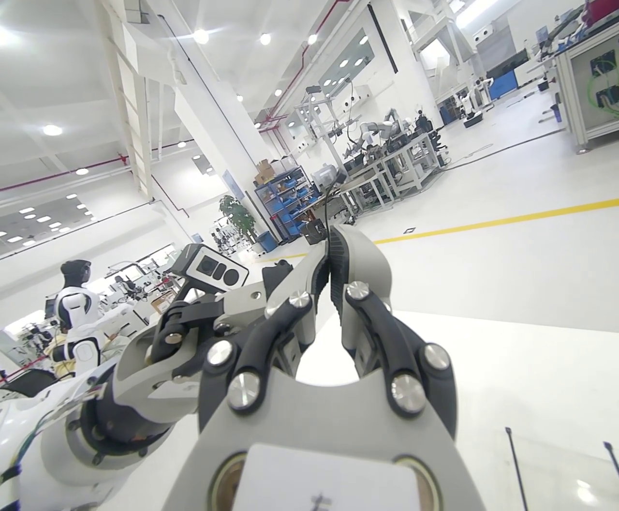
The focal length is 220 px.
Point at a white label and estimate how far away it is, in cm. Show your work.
Position in the image: (280, 478)
Opposite edges: (241, 477), (415, 477)
Size in pixels = 415 - 241 = 174 px
Actual size ≈ 3.4 cm
Depth = focal length · actual size / size in pixels = 220 · 3.4 / 174 = 4.3 cm
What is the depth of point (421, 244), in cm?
215.0
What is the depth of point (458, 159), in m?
3.982
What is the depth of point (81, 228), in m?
5.188
